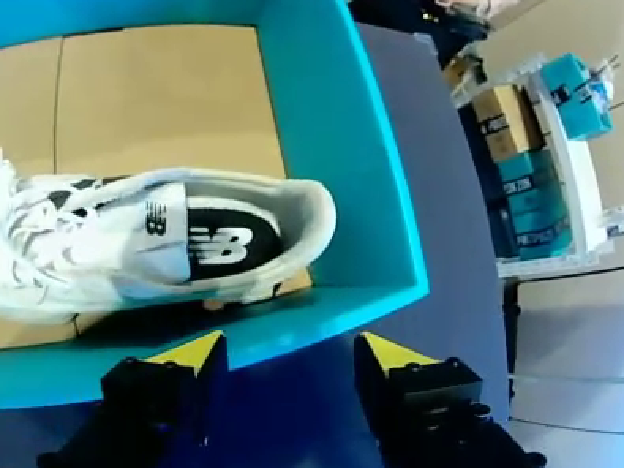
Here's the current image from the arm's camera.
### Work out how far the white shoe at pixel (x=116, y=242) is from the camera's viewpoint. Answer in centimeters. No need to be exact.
approximately 15 centimeters

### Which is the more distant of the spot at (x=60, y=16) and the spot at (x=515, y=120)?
the spot at (x=515, y=120)

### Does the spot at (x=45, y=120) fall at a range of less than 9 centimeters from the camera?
nope

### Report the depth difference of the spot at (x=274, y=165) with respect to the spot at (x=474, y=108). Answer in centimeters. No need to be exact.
approximately -89 centimeters

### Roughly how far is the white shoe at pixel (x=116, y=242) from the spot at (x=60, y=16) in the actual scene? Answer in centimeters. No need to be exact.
approximately 24 centimeters

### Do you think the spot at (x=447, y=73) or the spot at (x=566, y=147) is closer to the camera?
the spot at (x=566, y=147)

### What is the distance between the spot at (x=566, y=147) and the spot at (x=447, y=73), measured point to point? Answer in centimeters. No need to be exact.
approximately 75 centimeters

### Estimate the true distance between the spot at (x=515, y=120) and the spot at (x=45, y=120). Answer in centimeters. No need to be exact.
approximately 140 centimeters

